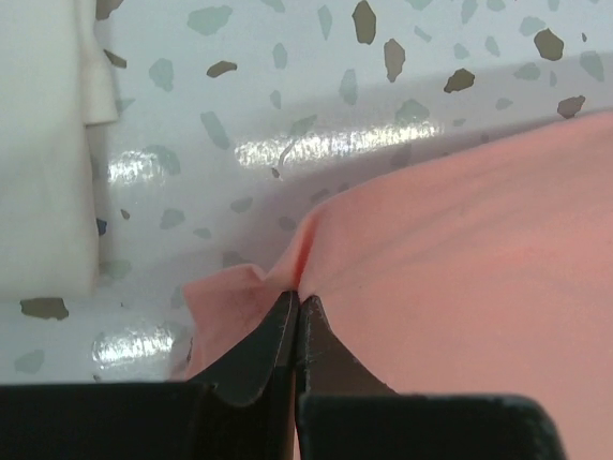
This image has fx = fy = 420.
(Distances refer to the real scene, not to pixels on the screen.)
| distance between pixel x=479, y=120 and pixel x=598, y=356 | 177 mm |
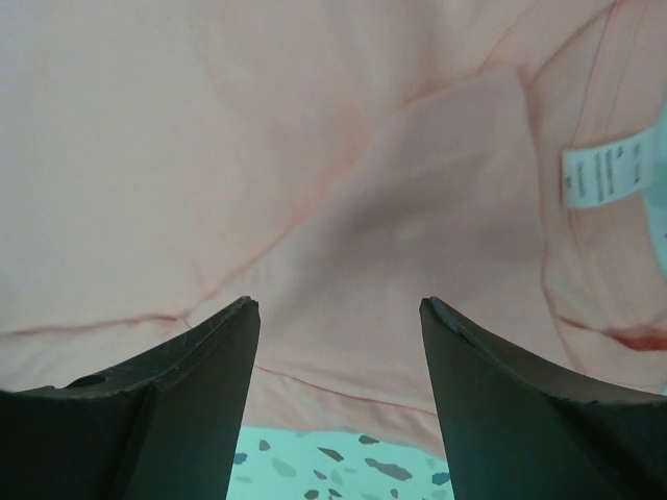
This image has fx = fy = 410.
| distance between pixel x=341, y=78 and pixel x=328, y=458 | 237 mm |
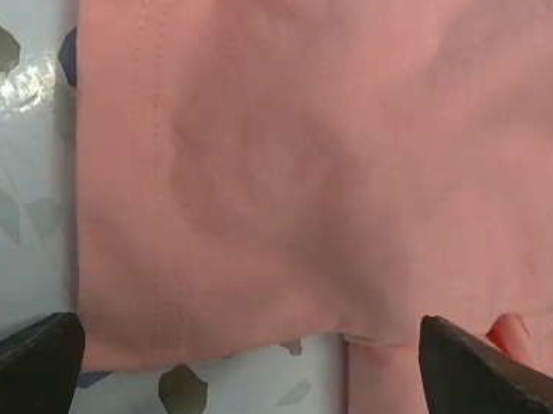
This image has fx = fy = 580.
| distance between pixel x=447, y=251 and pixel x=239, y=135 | 72 mm |
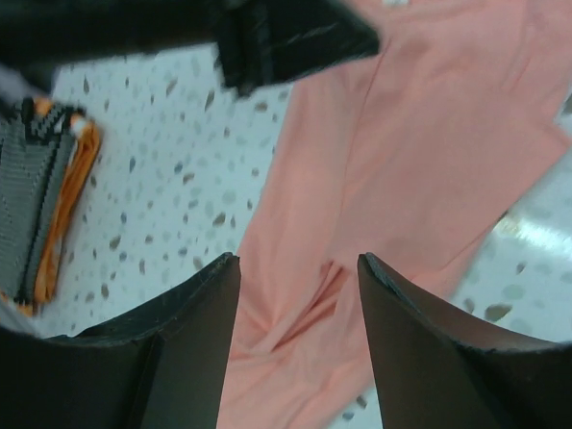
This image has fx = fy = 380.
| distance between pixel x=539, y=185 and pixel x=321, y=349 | 227 mm |
